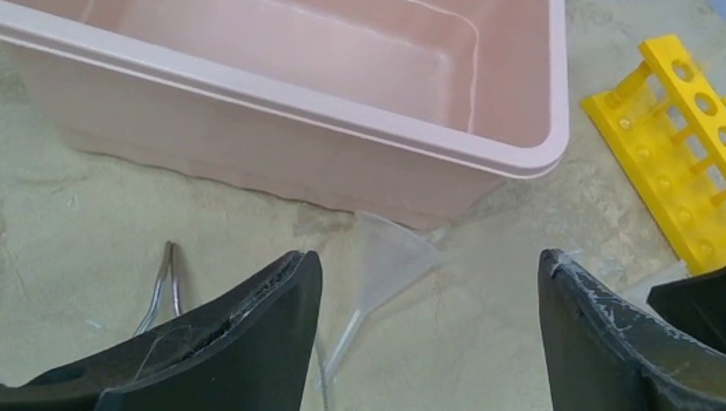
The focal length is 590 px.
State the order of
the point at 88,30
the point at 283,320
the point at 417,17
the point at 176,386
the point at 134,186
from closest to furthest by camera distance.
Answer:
1. the point at 176,386
2. the point at 283,320
3. the point at 88,30
4. the point at 134,186
5. the point at 417,17

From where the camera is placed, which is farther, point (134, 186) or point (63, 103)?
point (134, 186)

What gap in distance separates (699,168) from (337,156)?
349 millimetres

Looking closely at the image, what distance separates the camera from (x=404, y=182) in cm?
32.8

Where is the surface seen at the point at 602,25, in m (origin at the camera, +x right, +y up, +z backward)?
(0.243, 0.183, -0.561)

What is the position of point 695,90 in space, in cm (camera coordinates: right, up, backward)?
(25.5, 8.8, -41.6)

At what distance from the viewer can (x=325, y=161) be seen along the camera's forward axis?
0.320 metres

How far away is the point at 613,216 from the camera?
46.2 cm

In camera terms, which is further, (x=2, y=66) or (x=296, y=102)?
(x=2, y=66)

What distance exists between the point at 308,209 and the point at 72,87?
158 millimetres

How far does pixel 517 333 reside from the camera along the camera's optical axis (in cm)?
40.0

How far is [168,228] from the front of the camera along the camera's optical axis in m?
0.379

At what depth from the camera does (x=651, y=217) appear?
0.470m

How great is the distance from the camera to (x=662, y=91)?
479 millimetres

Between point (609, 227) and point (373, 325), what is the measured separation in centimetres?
21.3

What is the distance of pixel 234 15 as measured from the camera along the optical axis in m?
0.449

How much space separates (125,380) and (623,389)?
6.1cm

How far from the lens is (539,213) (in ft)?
1.461

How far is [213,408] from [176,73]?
0.646 ft

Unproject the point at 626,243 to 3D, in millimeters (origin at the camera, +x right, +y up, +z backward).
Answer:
(212, -32, -453)

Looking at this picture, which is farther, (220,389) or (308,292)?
(308,292)

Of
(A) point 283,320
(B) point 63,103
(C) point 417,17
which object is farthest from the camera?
(C) point 417,17

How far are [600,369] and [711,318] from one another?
0.910 ft
